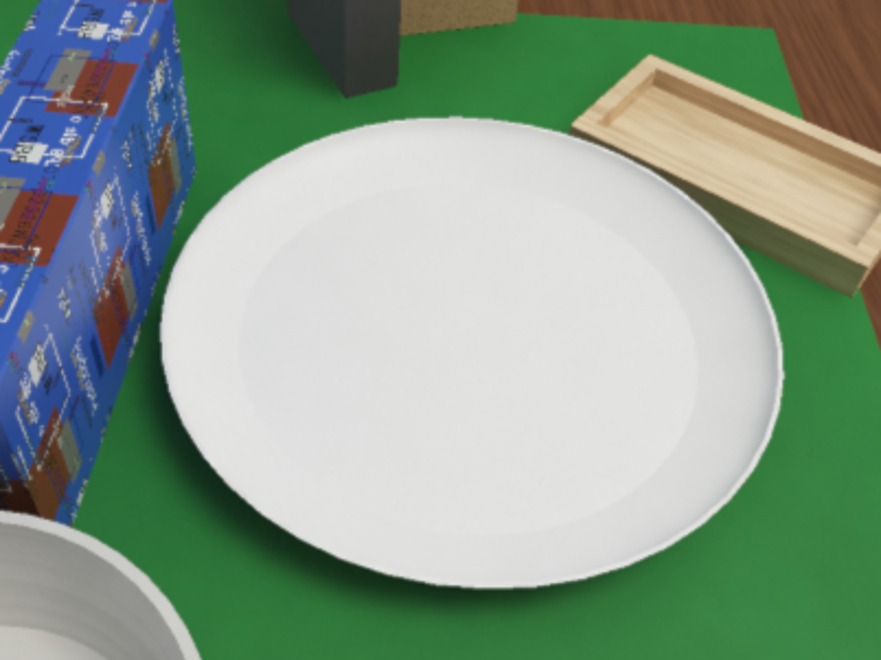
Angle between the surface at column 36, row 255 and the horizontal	0 deg
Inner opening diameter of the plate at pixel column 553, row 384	0.177 metres
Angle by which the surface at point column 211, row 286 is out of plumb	64 deg
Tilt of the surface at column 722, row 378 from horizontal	22 deg
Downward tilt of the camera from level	49 deg
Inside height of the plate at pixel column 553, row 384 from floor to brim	0.012 metres
